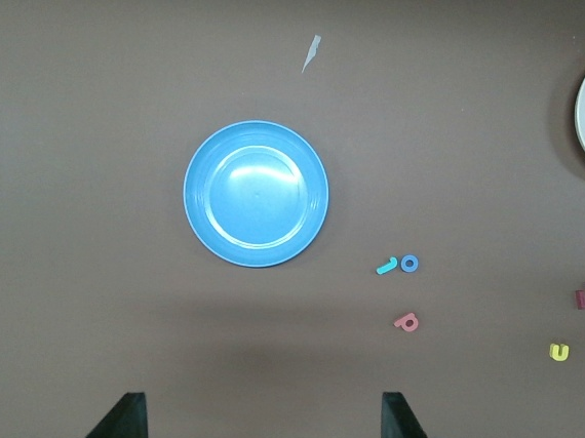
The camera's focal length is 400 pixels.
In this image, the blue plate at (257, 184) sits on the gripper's left.
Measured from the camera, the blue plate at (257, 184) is 556 mm away.
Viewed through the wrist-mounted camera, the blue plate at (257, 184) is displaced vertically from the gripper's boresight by 120 mm up.
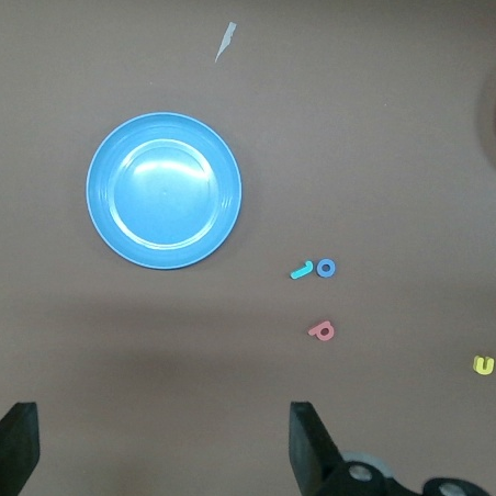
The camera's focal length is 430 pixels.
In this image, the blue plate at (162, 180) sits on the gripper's left.
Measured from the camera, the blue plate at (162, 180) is 556 mm away.
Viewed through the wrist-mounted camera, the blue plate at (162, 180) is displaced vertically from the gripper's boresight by 119 mm up.
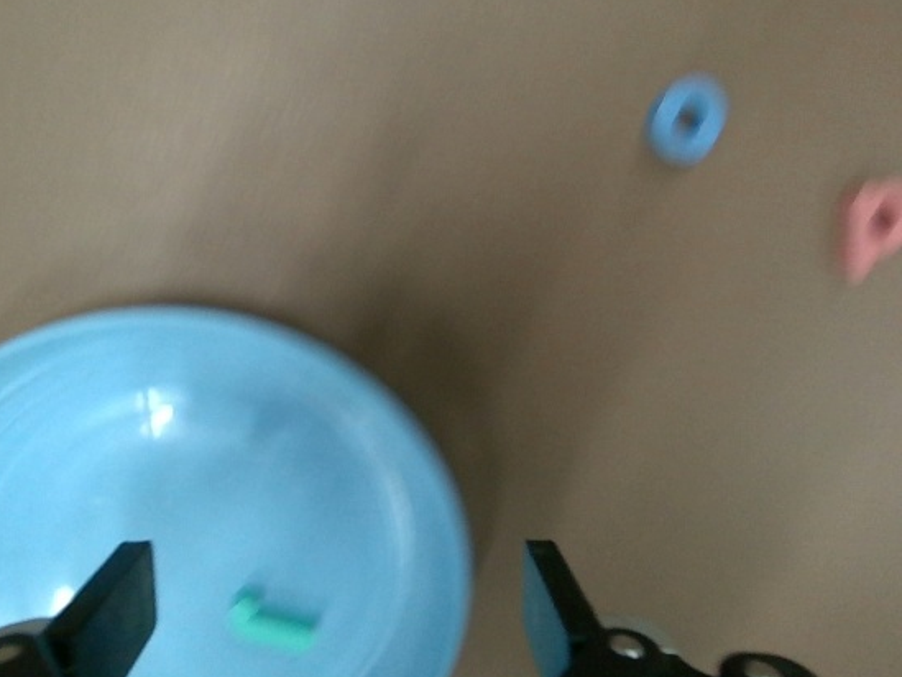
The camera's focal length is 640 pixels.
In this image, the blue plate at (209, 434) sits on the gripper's left.
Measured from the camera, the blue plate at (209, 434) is 216 mm away.
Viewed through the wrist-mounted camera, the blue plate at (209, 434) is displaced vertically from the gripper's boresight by 17 mm up.
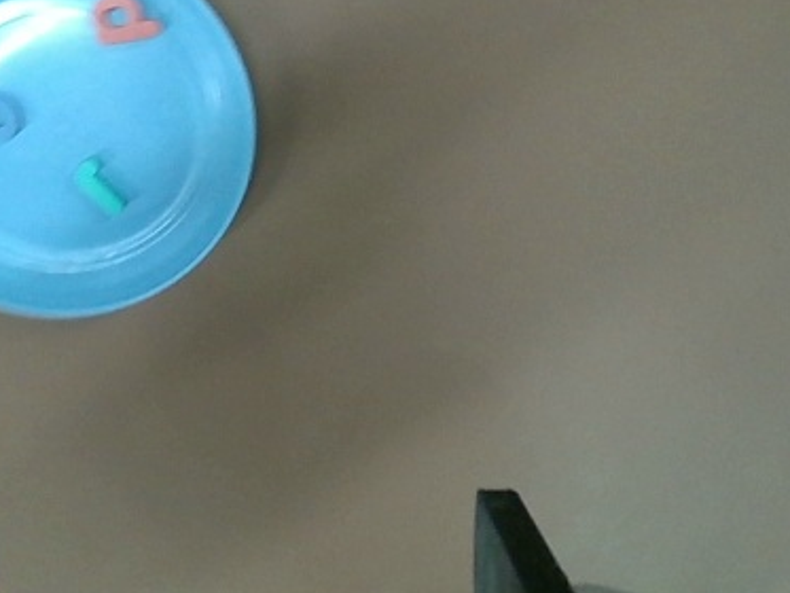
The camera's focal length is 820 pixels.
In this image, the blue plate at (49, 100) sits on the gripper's left.
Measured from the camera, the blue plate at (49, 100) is 419 mm away.
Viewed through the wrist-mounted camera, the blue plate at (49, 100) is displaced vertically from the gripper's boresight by 88 mm up.
